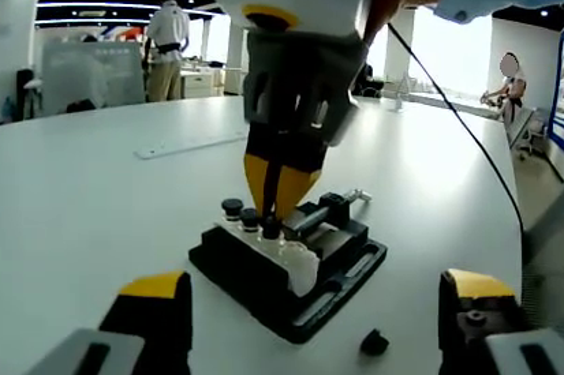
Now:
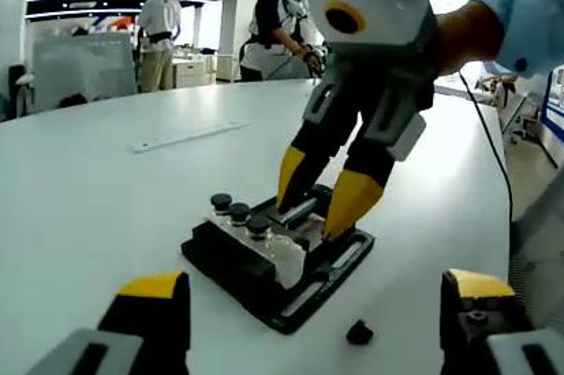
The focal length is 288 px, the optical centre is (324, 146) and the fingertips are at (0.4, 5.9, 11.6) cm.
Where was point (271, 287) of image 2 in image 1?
[283, 295]
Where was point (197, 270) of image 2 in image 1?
[205, 278]
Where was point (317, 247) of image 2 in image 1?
[330, 255]
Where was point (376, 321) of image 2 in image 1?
[391, 331]
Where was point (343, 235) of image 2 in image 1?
[354, 244]
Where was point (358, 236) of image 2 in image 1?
[370, 246]
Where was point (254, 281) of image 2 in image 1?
[266, 288]
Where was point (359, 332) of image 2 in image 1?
[374, 342]
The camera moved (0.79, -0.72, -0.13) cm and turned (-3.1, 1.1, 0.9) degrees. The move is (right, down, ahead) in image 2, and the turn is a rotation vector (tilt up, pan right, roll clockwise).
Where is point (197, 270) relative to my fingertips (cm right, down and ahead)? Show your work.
Same point in image 1: (205, 278)
Lens distortion: too large to triangulate
Depth by eye ≈ 22.2 cm
Right of the camera ≈ -11.3 cm
Down from the camera ≈ 11.1 cm
Offset = (right, down, depth) - fingertips = (-11.3, 11.1, 22.2) - (0.4, 5.9, 11.6) = (-11.7, 5.2, 10.6) cm
Between the fingers? no
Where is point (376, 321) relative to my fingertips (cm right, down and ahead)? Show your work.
Same point in image 1: (391, 331)
Lens distortion: too large to triangulate
Depth by eye ≈ 19.3 cm
Right of the camera ≈ 4.1 cm
Down from the camera ≈ 13.7 cm
Offset = (right, down, depth) - fingertips = (4.1, 13.7, 19.3) - (0.4, 5.9, 11.6) = (3.7, 7.8, 7.7) cm
Between the fingers? no
